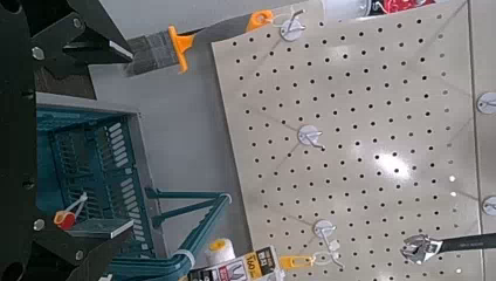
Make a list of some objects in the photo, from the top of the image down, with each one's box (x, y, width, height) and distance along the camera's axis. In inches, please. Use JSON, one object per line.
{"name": "beige pegboard", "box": [213, 0, 269, 281], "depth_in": 16.6}
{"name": "metal pegboard hook", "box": [280, 9, 26, 33], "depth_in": 16.1}
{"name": "teal plastic basket", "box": [37, 109, 119, 149], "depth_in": 14.9}
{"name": "metal pegboard hook", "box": [298, 125, 27, 24], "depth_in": 17.1}
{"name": "red handled tool", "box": [54, 192, 34, 39], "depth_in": 14.1}
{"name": "metal pegboard hook", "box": [314, 220, 30, 48], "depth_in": 18.0}
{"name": "adjustable wrench", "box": [400, 233, 96, 32], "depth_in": 14.0}

